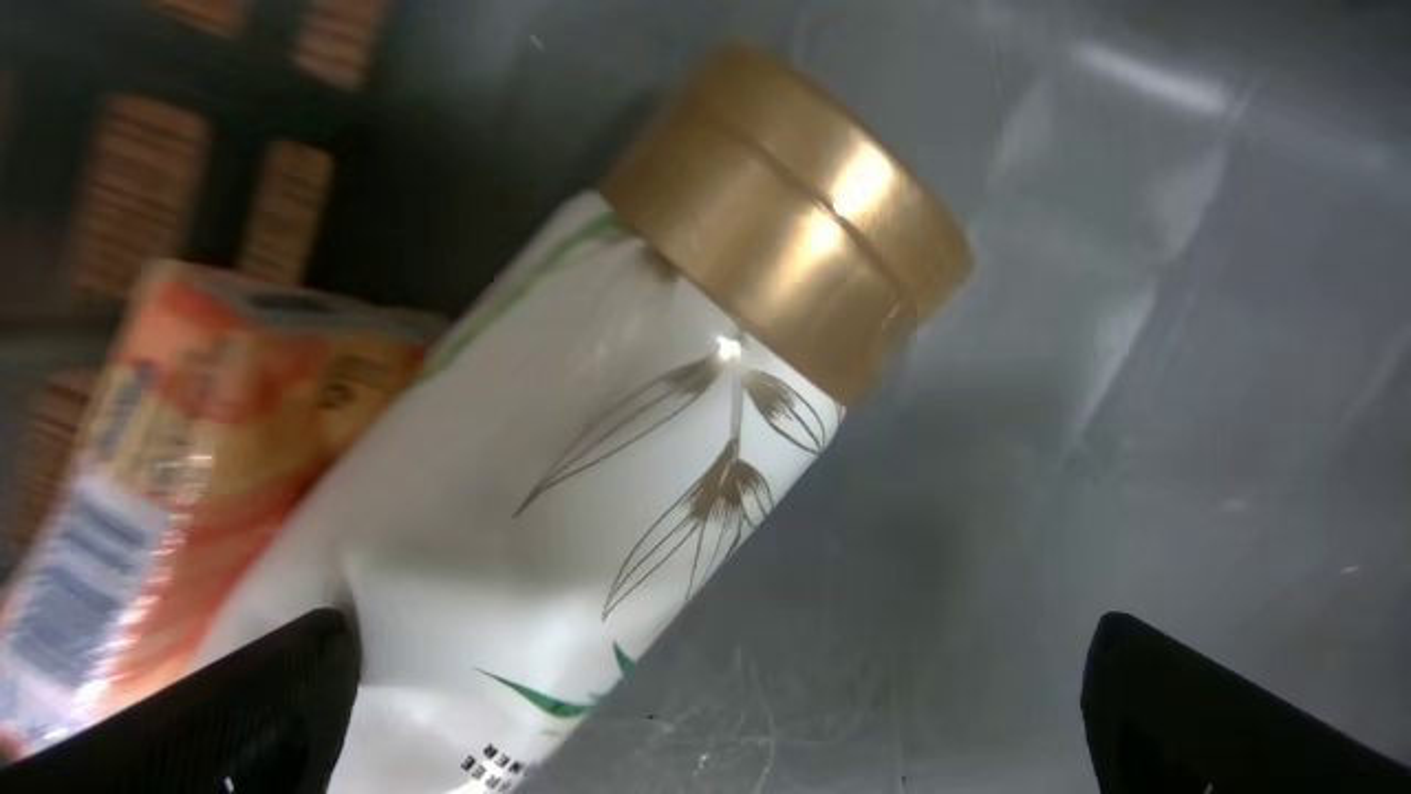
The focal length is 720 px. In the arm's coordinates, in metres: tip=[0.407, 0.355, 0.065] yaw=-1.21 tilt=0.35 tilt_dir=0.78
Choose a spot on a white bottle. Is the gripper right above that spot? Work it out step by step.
White bottle: at (596, 486)
Going straight down, the gripper lands at: (736, 542)
Gap right in the image ≈ -0.011 m
Gap up in the image ≈ 0.024 m
Image right, in the arm's axes = (cos(yaw), sin(yaw)) = (cos(-1.21), sin(-1.21)) = (0.353, -0.936)
Image up, in the arm's axes = (-sin(yaw), cos(yaw)) = (0.936, 0.353)
Move = gap right * image right + gap up * image up = -0.011 * (0.353, -0.936) + 0.024 * (0.936, 0.353) = (0.019, 0.019) m
Goal = tip + move = (0.407, 0.355) + (0.019, 0.019) = (0.426, 0.374) m
Distance to move = sqrt(0.019^2 + 0.019^2) = 0.027 m
Lined up (within 0.02 m)? 0.027 >= 0.02, so no
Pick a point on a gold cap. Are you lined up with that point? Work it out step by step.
Gold cap: at (794, 201)
Going straight down, the gripper lands at: (736, 542)
Gap right in the image ≈ 0.011 m
Gap up in the image ≈ 0.058 m
Image right, in the arm's axes = (cos(yaw), sin(yaw)) = (cos(-1.21), sin(-1.21)) = (0.353, -0.936)
Image up, in the arm's axes = (-sin(yaw), cos(yaw)) = (0.936, 0.353)
Move = gap right * image right + gap up * image up = 0.011 * (0.353, -0.936) + 0.058 * (0.936, 0.353) = (0.058, 0.010) m
Goal = tip + move = (0.407, 0.355) + (0.058, 0.010) = (0.465, 0.365) m
Distance to move = sqrt(0.058^2 + 0.010^2) = 0.059 m
Lined up (within 0.02 m)? 0.059 >= 0.02, so no
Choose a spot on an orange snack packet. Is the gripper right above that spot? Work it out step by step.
Orange snack packet: at (166, 486)
Going straight down, the gripper lands at: (736, 542)
Gap right in the image ≈ -0.066 m
Gap up in the image ≈ 0.023 m
Image right, in the arm's axes = (cos(yaw), sin(yaw)) = (cos(-1.21), sin(-1.21)) = (0.353, -0.936)
Image up, in the arm's axes = (-sin(yaw), cos(yaw)) = (0.936, 0.353)
Move = gap right * image right + gap up * image up = -0.066 * (0.353, -0.936) + 0.023 * (0.936, 0.353) = (-0.002, 0.070) m
Goal = tip + move = (0.407, 0.355) + (-0.002, 0.070) = (0.405, 0.425) m
Distance to move = sqrt((-0.002)^2 + 0.070^2) = 0.070 m
Lined up (within 0.02 m)? 0.070 >= 0.02, so no
